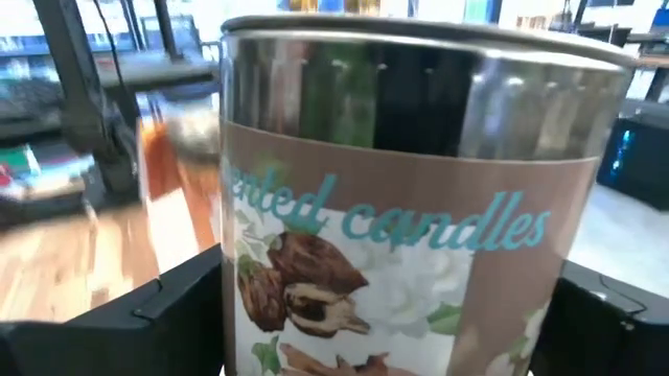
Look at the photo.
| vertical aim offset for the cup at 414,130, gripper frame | 47 millimetres up |
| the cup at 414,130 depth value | 47 millimetres |
